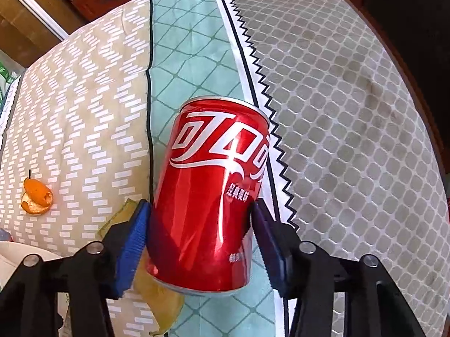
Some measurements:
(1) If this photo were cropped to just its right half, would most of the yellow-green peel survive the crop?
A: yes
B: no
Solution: B: no
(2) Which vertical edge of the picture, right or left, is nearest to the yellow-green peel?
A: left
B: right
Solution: A: left
